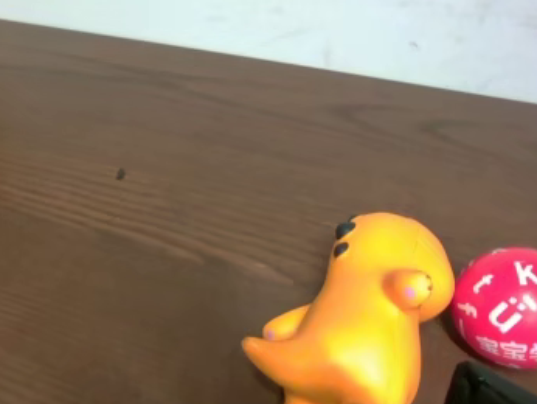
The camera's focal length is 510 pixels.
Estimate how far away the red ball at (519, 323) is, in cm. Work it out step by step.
Real span ≈ 6.0 cm
Edge pixels: (519, 249), (519, 367)
Span in pixels = 367 - 249 = 118 px
Distance from the camera = focal length · real span / span in pixels = 510 · 6.0 / 118 = 25.9 cm
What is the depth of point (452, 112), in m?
0.516
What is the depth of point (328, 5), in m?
0.546
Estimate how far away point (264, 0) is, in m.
0.565
